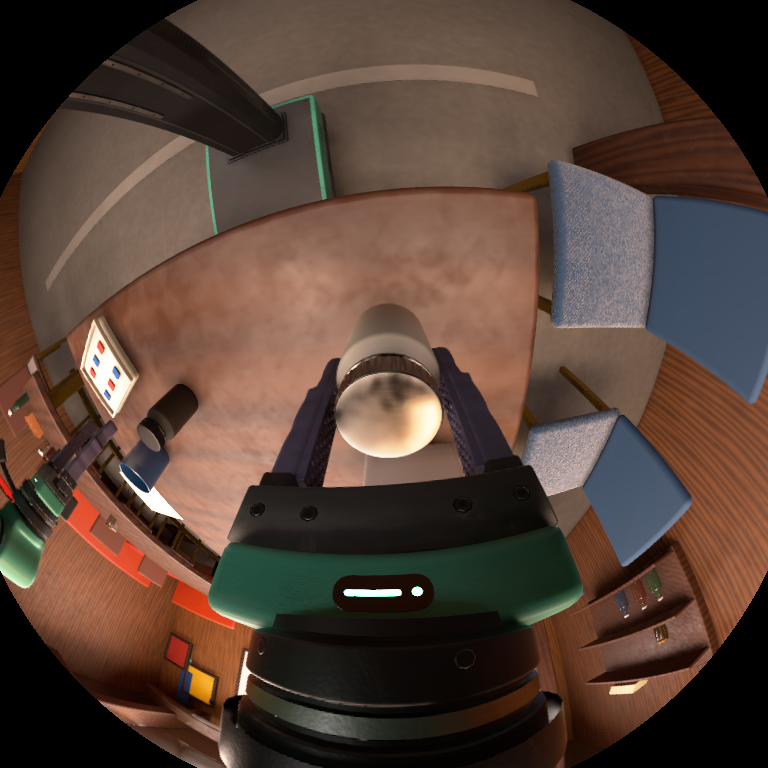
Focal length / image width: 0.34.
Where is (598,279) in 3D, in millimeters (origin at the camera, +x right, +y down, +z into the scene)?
(576, -280, 481)

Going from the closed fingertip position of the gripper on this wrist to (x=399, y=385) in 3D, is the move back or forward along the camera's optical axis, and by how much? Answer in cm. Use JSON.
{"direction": "back", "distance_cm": 6.8}

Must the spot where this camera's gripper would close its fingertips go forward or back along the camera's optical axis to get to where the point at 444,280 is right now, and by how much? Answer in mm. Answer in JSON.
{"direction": "forward", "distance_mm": 83}

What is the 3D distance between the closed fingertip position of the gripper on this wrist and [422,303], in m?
0.127

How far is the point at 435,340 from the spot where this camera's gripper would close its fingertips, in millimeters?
134

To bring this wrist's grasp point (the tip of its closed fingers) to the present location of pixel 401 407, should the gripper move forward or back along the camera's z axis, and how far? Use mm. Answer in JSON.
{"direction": "back", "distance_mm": 62}

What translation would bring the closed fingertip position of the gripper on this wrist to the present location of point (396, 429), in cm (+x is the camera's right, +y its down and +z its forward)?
(0.2, 3.3, -5.7)

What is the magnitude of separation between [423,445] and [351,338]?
71 mm

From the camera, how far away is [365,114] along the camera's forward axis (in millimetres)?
584

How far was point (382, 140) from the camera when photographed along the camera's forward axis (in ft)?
2.131

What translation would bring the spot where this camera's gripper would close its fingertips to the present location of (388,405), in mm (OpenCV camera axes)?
(-1, 22, -63)

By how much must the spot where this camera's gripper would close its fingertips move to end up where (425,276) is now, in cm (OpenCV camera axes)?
(4.0, -9.8, 8.1)

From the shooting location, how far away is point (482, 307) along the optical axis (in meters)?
0.264

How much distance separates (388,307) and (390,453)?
9.9 cm

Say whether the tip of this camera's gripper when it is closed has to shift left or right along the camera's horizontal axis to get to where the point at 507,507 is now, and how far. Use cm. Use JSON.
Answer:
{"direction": "right", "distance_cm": 2.5}

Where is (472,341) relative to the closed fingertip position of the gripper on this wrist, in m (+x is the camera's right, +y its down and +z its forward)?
(0.100, -0.036, 0.117)

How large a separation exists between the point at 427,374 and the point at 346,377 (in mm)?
35

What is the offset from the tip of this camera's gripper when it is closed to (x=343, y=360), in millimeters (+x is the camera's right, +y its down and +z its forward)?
(-23, 1, -40)

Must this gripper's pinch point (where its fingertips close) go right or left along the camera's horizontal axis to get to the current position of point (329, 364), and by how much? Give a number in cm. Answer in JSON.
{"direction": "left", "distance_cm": 3.7}

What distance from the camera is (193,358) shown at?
0.971 ft
